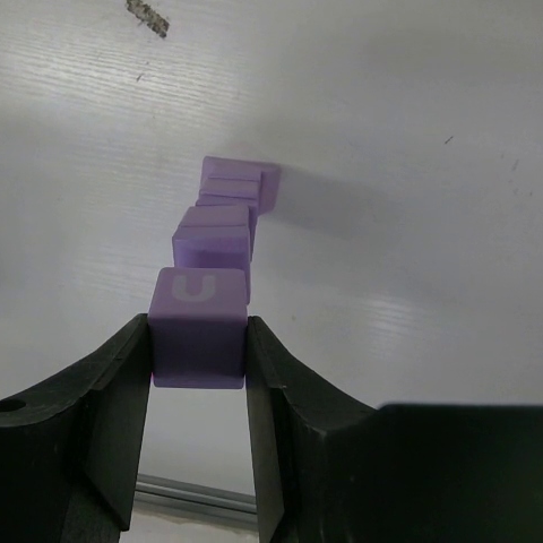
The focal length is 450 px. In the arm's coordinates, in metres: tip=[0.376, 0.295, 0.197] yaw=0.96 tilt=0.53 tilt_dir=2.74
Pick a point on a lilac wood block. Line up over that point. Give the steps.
Lilac wood block: pixel (199, 246)
Where the gripper would land: (198, 325)
Gap right in the picture: about -0.005 m
Gap up in the picture: about 0.017 m
Picture right, in the arm's axes = (cos(yaw), sin(yaw)) = (cos(0.96), sin(0.96)) = (0.574, 0.819)
Picture up, in the arm's axes = (-sin(yaw), cos(yaw)) = (-0.819, 0.574)
Move = gap right * picture right + gap up * picture up = -0.005 * (0.574, 0.819) + 0.017 * (-0.819, 0.574) = (-0.017, 0.006) m
Target = tip + move = (0.376, 0.295) + (-0.017, 0.006) = (0.359, 0.301) m
Distance to move = sqrt((-0.017)^2 + 0.006^2) = 0.018 m
Lined up before moving (within 0.02 m)? 0.018 < 0.02, so yes
